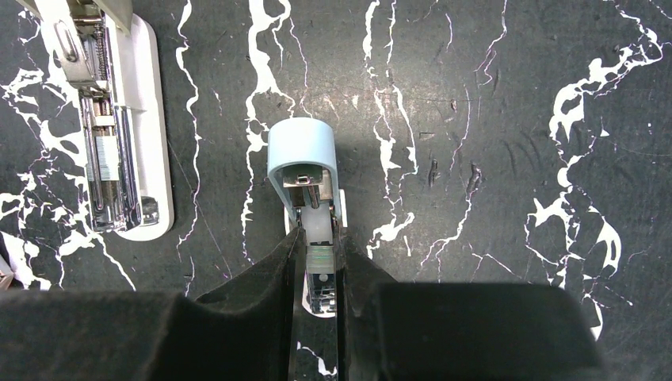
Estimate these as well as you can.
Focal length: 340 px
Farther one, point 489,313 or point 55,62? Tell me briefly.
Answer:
Point 55,62.
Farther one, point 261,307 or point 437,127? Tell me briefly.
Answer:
Point 437,127.
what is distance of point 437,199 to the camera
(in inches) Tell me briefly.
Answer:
6.9in from the camera.
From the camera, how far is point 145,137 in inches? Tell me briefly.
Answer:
Somewhere near 6.2in.
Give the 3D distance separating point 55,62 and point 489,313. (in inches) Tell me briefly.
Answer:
Somewhere around 8.4in.
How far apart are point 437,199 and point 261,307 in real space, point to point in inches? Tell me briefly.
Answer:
It's about 5.0in.
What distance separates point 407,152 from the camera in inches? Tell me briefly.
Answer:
Maybe 6.7in.
